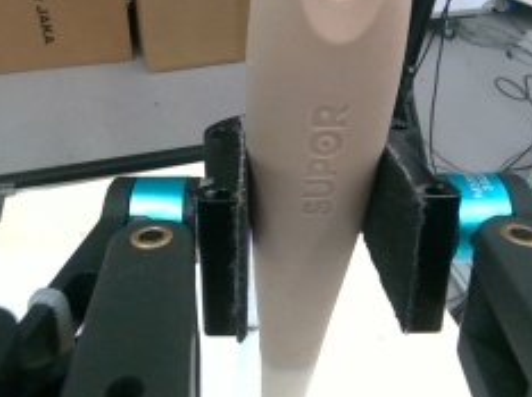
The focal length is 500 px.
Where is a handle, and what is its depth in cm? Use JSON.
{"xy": [330, 12], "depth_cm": 7.5}
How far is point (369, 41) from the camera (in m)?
0.08
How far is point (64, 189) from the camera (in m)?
0.61
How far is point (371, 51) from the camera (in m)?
0.08
